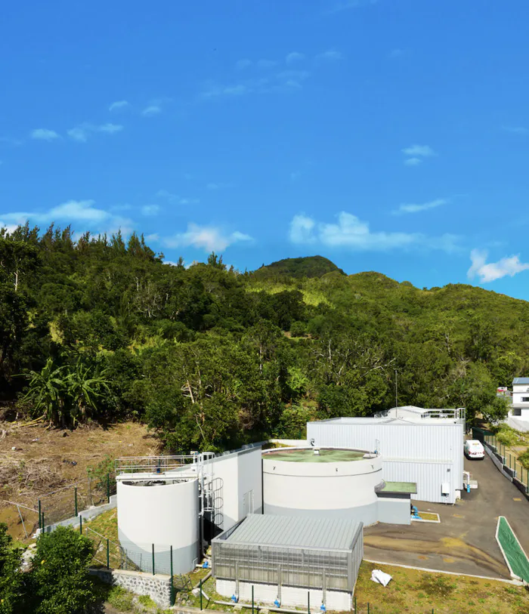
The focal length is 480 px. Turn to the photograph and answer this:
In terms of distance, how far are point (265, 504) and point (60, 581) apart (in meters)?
13.6

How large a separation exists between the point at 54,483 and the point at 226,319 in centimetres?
4409

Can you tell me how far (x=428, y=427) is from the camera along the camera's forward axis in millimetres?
33125

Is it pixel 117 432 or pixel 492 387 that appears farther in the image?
pixel 492 387

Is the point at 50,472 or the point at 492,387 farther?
the point at 492,387

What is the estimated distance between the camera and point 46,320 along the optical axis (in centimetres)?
4447

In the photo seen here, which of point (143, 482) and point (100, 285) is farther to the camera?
point (100, 285)

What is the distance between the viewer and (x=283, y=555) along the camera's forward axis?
18.8 metres

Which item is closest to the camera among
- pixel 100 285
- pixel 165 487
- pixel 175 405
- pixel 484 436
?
pixel 165 487

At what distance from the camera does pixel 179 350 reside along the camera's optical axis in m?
35.9

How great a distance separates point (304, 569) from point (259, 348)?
37.0 metres

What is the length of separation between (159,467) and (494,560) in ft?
56.1

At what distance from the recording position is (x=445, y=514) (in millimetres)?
29562

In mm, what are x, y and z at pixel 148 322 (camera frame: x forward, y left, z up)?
(66000, 15978, -2082)

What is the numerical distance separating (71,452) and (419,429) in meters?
25.2

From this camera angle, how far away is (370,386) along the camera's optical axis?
162 feet

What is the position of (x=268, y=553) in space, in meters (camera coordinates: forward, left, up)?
(19.03, -0.17, -9.81)

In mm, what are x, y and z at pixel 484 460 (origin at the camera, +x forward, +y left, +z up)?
(45031, -20703, -14417)

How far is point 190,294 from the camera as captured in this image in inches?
2842

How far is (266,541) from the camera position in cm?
2006

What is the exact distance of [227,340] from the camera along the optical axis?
137 ft

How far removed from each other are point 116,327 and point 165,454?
89.9 feet

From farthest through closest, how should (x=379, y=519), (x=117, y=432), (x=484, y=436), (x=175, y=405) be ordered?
(x=484, y=436) → (x=117, y=432) → (x=175, y=405) → (x=379, y=519)
